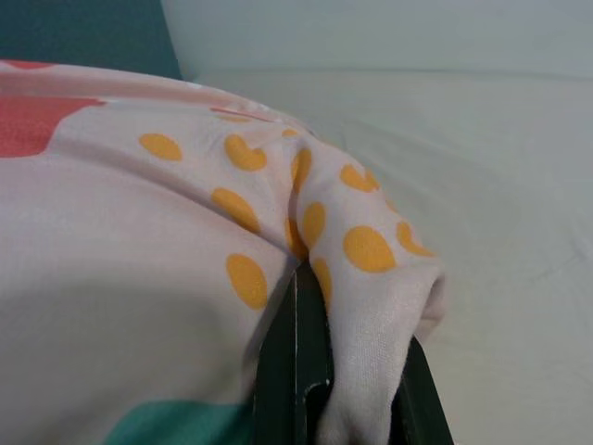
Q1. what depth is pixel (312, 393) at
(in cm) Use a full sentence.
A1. From the viewpoint of this photo, pixel (312, 393) is 6.3 cm away.

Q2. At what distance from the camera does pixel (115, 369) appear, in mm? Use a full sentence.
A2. Pixel (115, 369) is at a depth of 71 mm.

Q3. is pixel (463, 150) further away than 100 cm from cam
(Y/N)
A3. N

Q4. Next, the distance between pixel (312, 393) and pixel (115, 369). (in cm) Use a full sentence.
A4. Going straight from pixel (312, 393) to pixel (115, 369) covers 3.8 cm.

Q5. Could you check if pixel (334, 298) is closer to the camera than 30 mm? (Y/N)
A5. N

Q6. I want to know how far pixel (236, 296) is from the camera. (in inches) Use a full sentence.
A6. Along the camera's viewing axis, pixel (236, 296) is 3.5 in out.

